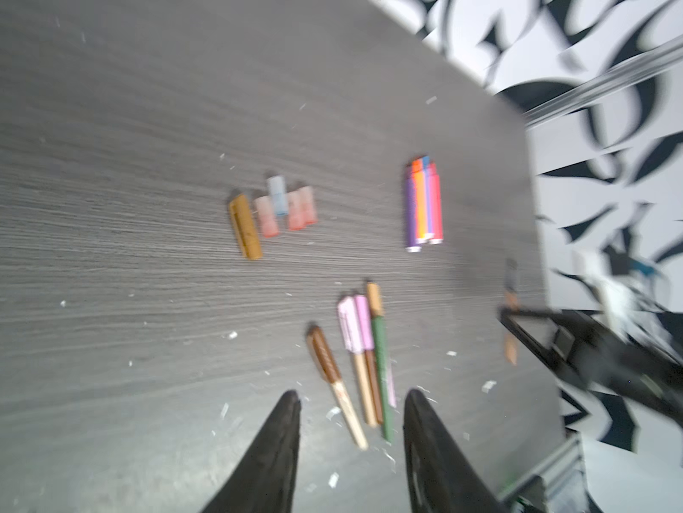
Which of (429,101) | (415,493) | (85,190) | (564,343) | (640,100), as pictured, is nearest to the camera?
(415,493)

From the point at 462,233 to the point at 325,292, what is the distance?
29.0cm

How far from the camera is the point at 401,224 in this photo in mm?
404

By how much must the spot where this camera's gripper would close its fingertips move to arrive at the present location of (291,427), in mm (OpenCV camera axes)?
(-16, -4, -16)

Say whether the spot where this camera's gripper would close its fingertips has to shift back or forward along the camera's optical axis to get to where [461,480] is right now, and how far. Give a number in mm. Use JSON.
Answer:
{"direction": "back", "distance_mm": 36}

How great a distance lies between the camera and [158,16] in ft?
0.84

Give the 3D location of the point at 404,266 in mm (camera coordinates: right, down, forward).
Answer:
(89, 12, 398)

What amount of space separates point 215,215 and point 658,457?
0.88 metres

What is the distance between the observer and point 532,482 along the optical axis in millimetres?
512

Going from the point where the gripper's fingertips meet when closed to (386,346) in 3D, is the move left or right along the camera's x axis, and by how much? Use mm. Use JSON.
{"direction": "right", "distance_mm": 55}

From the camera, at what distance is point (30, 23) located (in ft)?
0.68

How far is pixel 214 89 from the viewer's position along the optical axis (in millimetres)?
277

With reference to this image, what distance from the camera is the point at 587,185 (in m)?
0.66

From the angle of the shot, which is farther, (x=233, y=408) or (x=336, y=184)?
(x=336, y=184)

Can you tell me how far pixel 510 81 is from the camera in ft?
2.09

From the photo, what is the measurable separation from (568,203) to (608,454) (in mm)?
524

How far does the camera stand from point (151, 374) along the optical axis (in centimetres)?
22.9

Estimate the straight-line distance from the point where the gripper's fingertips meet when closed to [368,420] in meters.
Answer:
0.27

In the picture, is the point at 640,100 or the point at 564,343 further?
the point at 640,100

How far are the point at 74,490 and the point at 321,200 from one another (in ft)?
0.94

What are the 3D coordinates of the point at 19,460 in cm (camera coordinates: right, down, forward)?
(-19.8, 11.7, 18.9)

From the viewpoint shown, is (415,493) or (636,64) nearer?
(415,493)

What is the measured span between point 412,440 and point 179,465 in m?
0.23

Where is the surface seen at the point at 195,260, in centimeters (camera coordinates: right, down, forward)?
(-12.6, 0.3, 25.3)

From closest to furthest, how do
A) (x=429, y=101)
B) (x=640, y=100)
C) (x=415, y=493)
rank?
(x=415, y=493) → (x=429, y=101) → (x=640, y=100)

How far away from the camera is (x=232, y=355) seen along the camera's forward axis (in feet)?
0.86

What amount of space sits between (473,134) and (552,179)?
33.3cm
